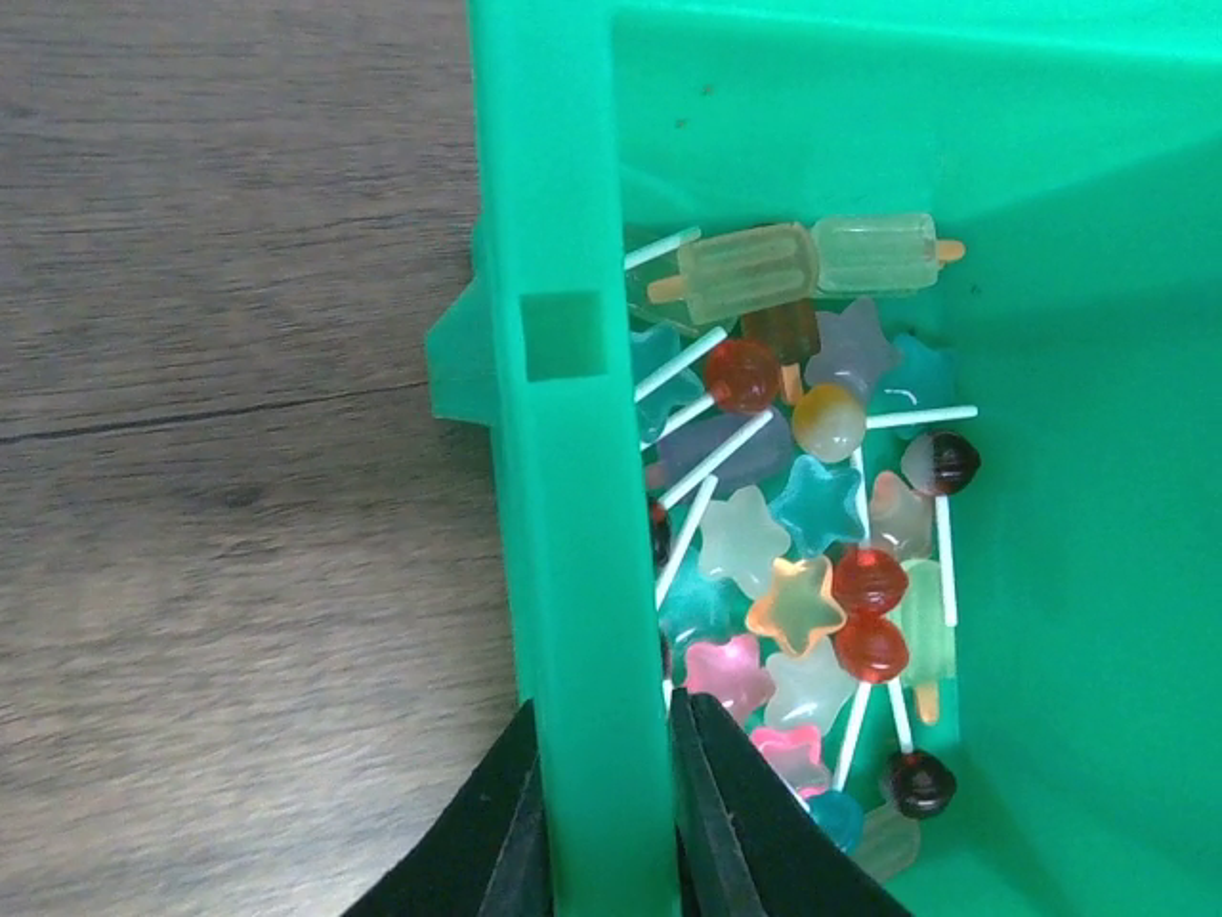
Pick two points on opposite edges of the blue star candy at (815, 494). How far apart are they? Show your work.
Actual size ≈ 1.9 cm
Opposite edges: (814, 458), (818, 554)
Size in pixels = sqrt((818 - 814)^2 + (554 - 458)^2) = 96 px
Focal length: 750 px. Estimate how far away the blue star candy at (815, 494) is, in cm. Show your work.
Depth = focal length * actual size / size in pixels = 750 * 1.9 / 96 = 14.8 cm
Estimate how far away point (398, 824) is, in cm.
13.5
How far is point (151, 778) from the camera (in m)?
0.121
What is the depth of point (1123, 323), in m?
0.129
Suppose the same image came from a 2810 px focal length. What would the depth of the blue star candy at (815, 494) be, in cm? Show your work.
Depth = focal length * actual size / size in pixels = 2810 * 1.9 / 96 = 55.6 cm
